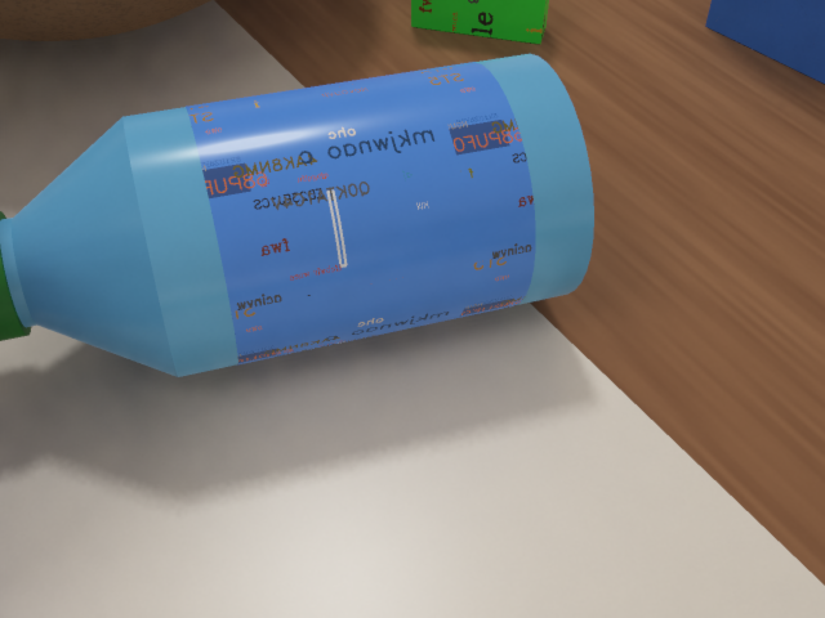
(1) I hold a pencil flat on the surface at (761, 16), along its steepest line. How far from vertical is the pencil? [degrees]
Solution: 0
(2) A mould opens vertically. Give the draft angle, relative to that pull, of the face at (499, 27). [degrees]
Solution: 0
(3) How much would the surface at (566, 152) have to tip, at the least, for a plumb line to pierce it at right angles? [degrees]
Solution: 42
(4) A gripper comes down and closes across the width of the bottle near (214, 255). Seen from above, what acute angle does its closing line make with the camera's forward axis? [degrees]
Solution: 17
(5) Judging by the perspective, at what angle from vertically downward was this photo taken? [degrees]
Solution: 45
